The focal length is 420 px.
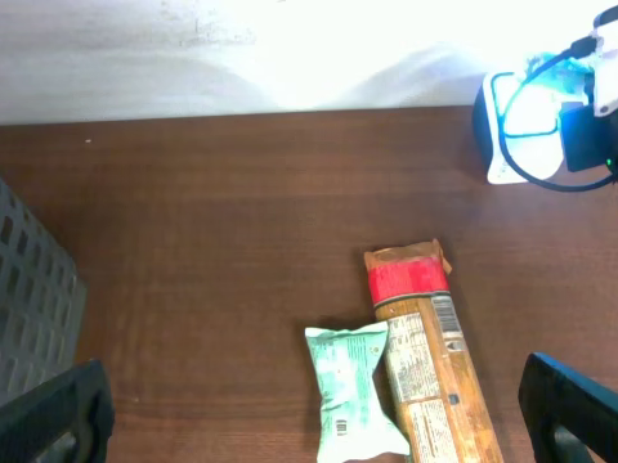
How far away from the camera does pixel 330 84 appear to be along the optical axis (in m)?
0.585

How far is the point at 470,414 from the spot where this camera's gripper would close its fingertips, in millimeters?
348

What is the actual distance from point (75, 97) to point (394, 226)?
1.633 feet

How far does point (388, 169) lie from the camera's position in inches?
22.17

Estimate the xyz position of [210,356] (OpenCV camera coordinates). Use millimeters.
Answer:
(-107, 137, 458)

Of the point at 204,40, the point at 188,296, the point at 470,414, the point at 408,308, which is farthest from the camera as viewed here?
the point at 204,40

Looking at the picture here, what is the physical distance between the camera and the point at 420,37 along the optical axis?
51.6 cm

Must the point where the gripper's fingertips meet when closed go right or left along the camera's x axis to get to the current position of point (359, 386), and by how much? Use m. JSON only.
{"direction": "right", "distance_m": 0.047}

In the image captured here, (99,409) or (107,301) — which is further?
(107,301)

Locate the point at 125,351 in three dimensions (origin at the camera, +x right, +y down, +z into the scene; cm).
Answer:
(-20.4, 13.4, 46.8)

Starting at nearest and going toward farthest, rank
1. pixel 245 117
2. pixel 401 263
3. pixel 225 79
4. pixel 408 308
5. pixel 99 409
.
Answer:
pixel 99 409
pixel 408 308
pixel 401 263
pixel 225 79
pixel 245 117

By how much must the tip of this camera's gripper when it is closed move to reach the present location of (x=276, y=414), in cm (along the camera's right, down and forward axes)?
(-3.5, 15.3, 32.9)

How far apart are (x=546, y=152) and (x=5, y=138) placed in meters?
0.766

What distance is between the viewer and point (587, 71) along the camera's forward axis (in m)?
0.358

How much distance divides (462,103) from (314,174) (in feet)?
0.811

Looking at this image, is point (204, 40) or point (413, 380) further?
point (204, 40)

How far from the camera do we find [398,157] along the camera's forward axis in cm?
57.2

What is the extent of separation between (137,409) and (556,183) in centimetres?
56.8

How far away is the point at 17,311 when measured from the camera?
36.2 centimetres

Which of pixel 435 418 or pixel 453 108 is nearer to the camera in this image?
pixel 435 418

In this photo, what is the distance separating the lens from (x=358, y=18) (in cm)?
49.6

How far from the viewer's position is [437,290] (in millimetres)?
439

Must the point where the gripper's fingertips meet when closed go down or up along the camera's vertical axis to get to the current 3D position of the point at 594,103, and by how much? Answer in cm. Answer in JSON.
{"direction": "up", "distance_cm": 14.0}

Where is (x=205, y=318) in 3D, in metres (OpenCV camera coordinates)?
(-0.118, 0.099, 0.480)

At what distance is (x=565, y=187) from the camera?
478 millimetres

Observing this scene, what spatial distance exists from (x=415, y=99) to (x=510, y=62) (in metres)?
0.131

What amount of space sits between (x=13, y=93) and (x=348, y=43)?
48.9 centimetres
